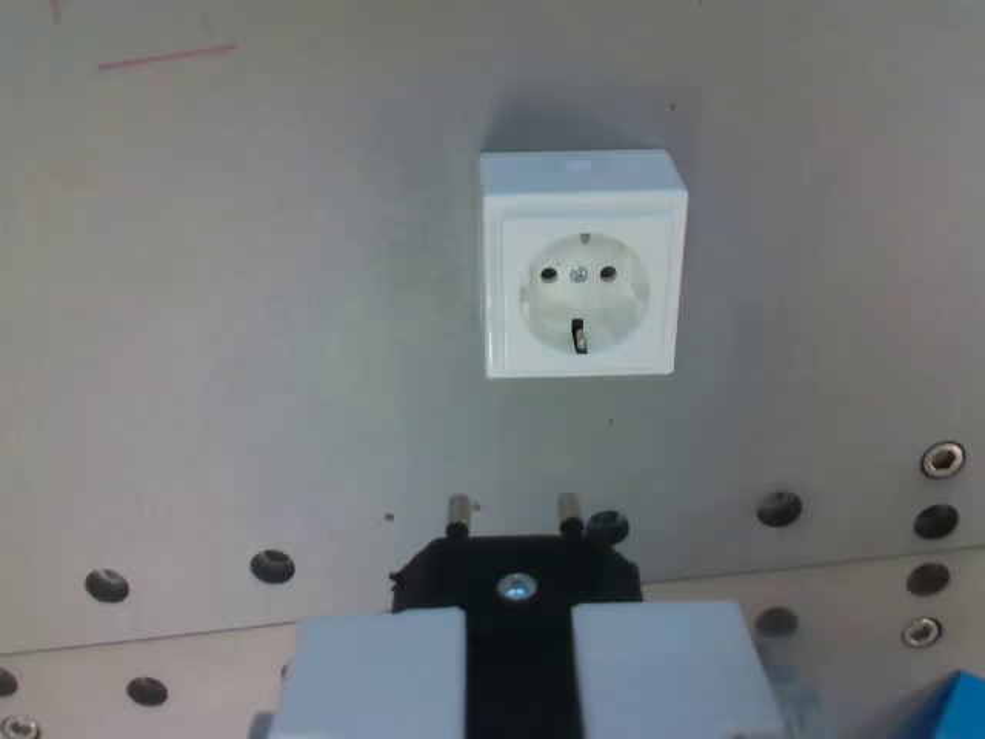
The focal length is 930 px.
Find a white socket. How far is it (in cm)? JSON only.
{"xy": [582, 227], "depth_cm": 27.3}
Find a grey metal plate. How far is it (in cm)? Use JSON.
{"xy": [240, 337], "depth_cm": 34.5}
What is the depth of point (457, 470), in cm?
37.1
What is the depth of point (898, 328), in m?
0.34
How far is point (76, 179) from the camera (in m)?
0.32
